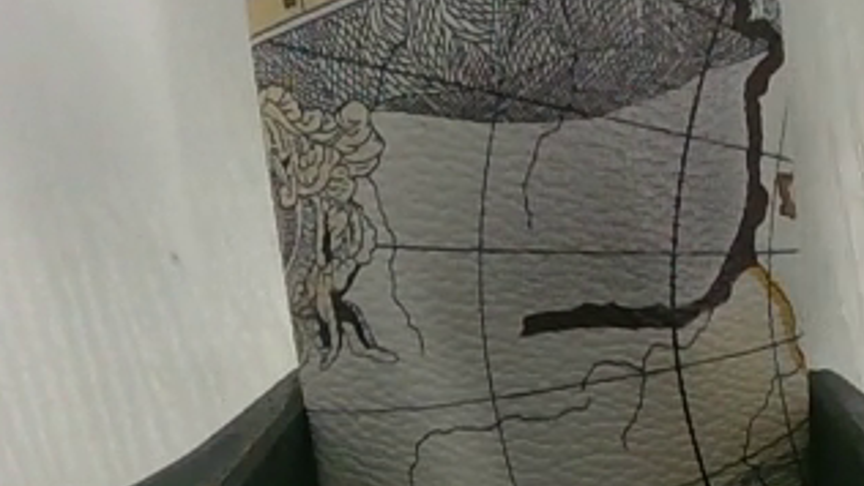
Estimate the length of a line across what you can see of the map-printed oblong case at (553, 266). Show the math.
Real size ≈ 5.7 cm
Endpoints: (291, 298), (793, 238)
Size in pixels = √((793 - 291)² + (298 - 238)²) = 506 px
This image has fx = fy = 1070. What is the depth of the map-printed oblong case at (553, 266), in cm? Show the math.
Depth = focal length × real size / size in pixels = 1070 × 5.7 / 506 = 12.1 cm
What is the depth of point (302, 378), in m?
0.12
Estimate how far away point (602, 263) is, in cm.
11.6
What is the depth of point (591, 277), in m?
0.12
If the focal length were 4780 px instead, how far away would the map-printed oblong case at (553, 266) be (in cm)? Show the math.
Depth = focal length × real size / size in pixels = 4780 × 5.7 / 506 = 53.8 cm
